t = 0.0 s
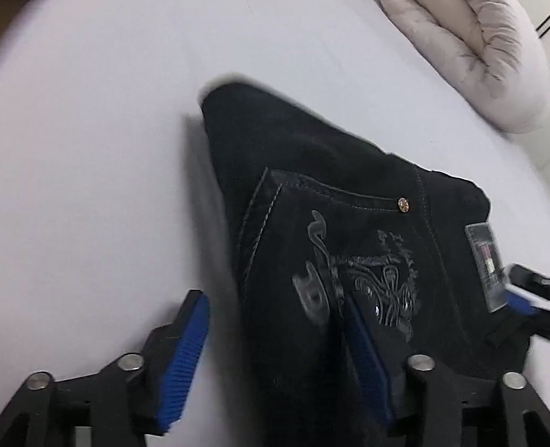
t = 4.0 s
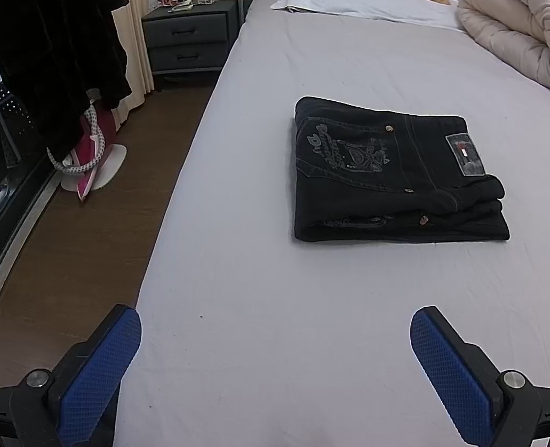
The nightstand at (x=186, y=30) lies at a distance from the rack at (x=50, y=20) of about 31 in.
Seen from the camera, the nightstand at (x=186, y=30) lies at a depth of 54 in.
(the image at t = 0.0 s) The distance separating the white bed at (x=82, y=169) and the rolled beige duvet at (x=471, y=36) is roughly 42 in.
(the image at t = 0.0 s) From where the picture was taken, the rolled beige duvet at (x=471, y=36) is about 29 in away.
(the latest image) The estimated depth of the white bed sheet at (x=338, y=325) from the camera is 9 in.
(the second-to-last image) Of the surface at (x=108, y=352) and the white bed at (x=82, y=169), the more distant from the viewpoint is the white bed at (x=82, y=169).
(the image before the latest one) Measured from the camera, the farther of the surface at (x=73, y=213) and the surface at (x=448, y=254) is the surface at (x=448, y=254).
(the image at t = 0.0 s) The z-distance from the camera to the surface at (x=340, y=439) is 4 in.
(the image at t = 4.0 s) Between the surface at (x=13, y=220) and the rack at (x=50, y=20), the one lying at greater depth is the surface at (x=13, y=220).
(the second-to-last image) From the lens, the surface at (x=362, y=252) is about 7 in away.
